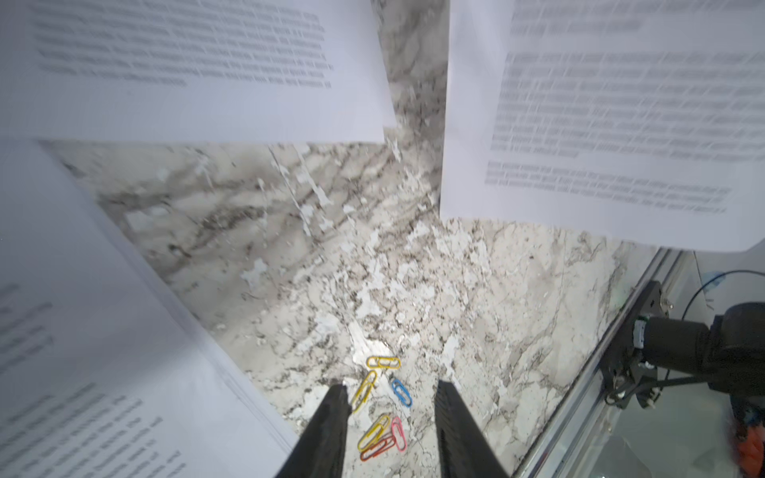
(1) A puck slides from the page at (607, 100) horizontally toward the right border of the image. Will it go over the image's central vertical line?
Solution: No
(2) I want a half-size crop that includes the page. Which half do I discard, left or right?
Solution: Left
